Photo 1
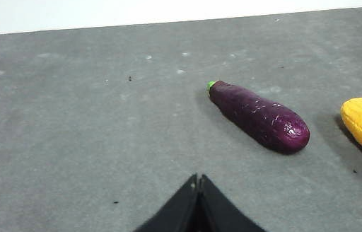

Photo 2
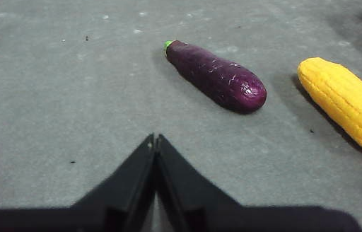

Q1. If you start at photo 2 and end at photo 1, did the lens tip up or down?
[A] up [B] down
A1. A

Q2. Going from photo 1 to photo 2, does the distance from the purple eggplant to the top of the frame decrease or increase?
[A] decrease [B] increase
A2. A

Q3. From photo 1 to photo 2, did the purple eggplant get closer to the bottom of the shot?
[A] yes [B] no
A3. B

